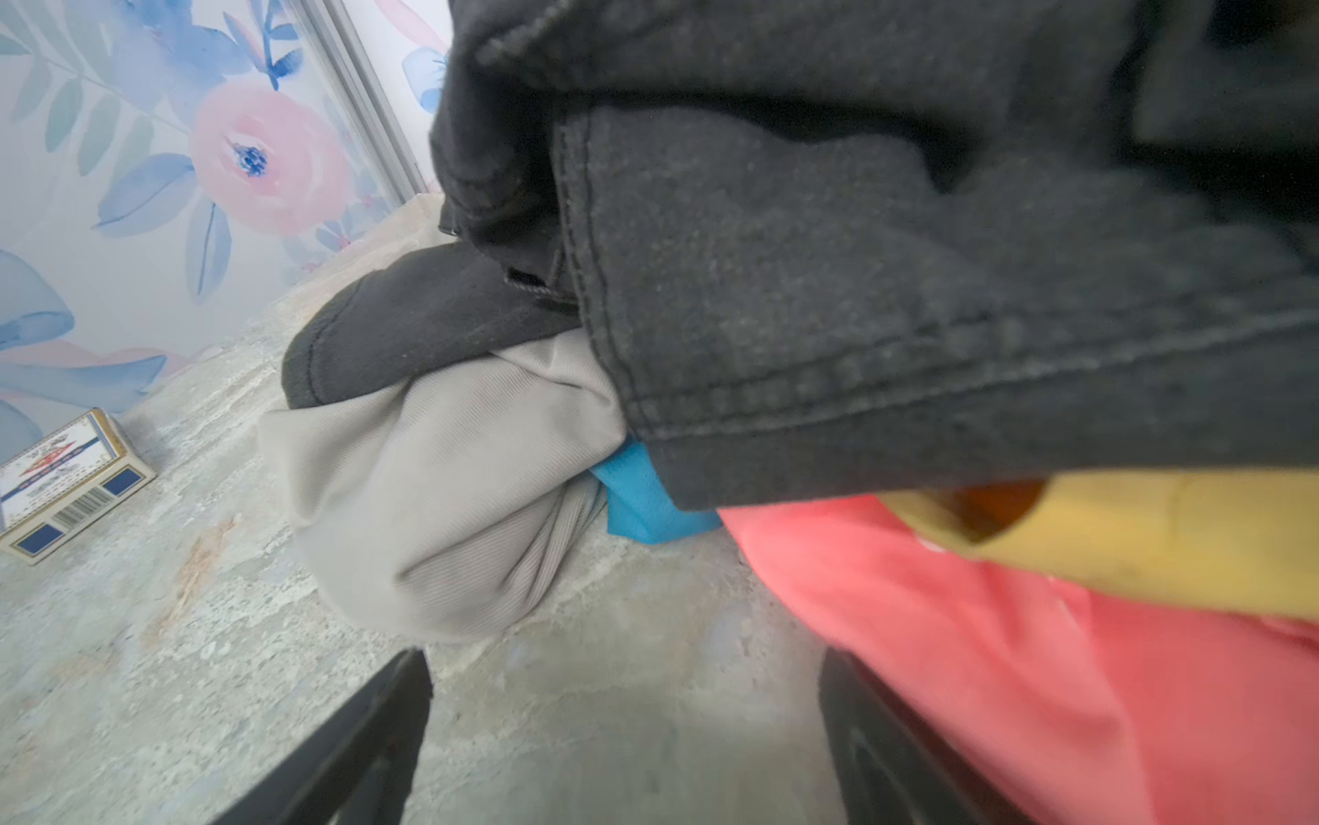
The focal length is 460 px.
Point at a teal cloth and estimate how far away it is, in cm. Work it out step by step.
Pixel: (643, 500)
Edges: (599, 464), (679, 539)
Size in pixels = √((679 − 599)² + (539 − 464)²) = 110 px
True size ≈ 3.5 cm
Depth = focal length × true size ÷ size in pixels = 460 × 3.5 ÷ 110 = 14.6 cm
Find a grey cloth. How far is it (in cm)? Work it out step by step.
Pixel: (442, 485)
Edges: (425, 375), (495, 635)
Size in pixels = √((495 − 425)² + (635 − 375)²) = 269 px
True size ≈ 8.5 cm
Depth = focal length × true size ÷ size in pixels = 460 × 8.5 ÷ 269 = 14.5 cm
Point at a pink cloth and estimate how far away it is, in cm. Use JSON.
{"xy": [964, 643], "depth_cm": 9.3}
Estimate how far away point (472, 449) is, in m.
0.15
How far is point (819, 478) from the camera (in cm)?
7.4
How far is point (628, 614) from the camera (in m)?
0.15
